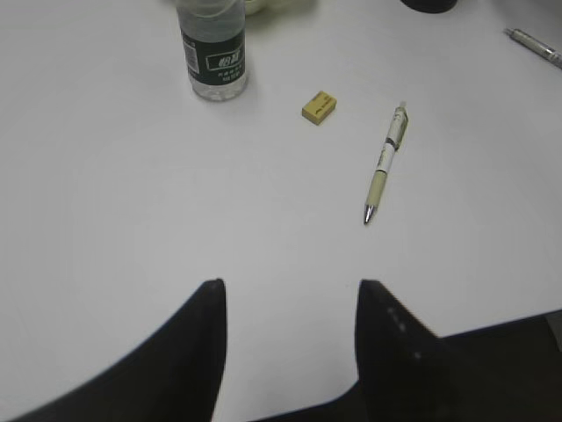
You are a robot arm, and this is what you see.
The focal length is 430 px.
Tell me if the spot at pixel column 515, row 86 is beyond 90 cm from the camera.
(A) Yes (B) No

(B) No

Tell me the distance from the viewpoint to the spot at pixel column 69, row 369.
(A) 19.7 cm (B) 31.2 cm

(B) 31.2 cm

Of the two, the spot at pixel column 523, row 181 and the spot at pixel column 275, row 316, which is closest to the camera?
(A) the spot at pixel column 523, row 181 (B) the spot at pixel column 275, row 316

(B) the spot at pixel column 275, row 316

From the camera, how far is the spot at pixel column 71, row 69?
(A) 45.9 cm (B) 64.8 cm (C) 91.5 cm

(A) 45.9 cm

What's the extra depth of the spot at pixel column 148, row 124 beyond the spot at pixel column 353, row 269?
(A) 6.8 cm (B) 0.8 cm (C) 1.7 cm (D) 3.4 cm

(A) 6.8 cm

